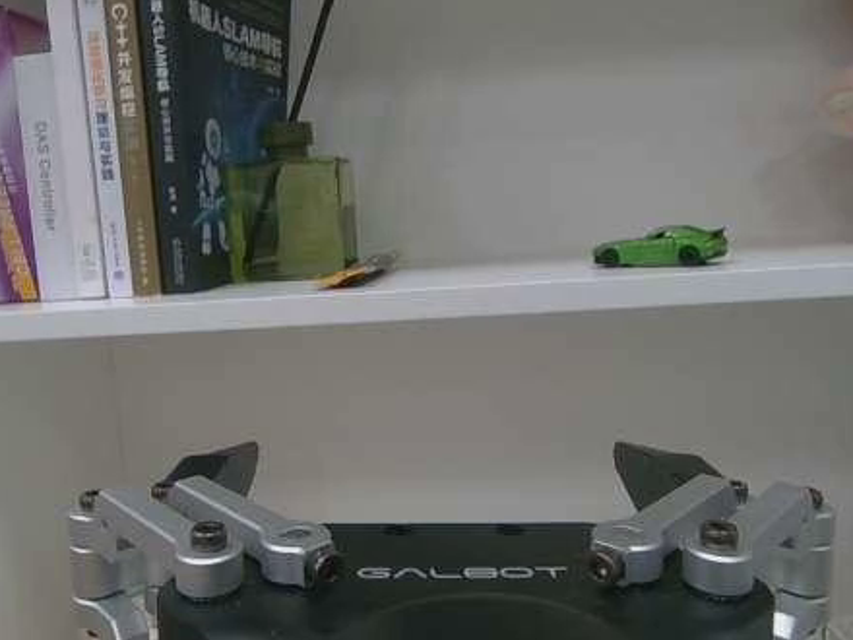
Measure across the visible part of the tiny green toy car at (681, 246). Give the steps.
Actual size: about 7.8 cm
Edges: (598, 246), (727, 246)
Size in pixels = 727 - 598 = 129 px
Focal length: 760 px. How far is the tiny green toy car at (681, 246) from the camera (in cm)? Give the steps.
Depth = focal length * actual size / size in pixels = 760 * 7.8 / 129 = 46.0 cm
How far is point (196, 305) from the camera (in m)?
0.46
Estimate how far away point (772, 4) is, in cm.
63.4
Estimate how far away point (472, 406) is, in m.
0.69
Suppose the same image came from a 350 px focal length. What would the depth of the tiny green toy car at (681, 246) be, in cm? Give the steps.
Depth = focal length * actual size / size in pixels = 350 * 7.8 / 129 = 21.2 cm
